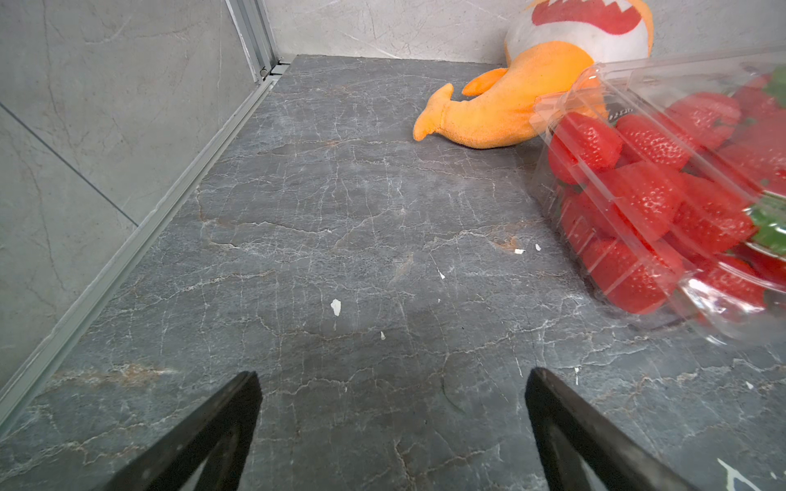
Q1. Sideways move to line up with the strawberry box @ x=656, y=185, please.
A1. Best guess: 12.6cm right.

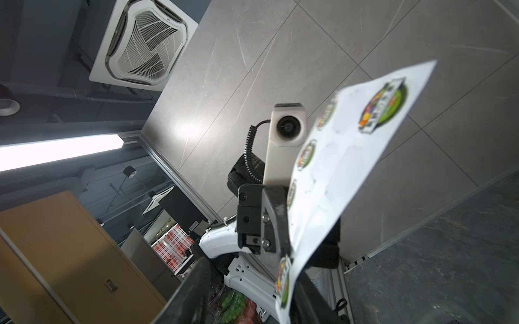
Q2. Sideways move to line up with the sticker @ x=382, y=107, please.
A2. Best guess: 4.6cm right.

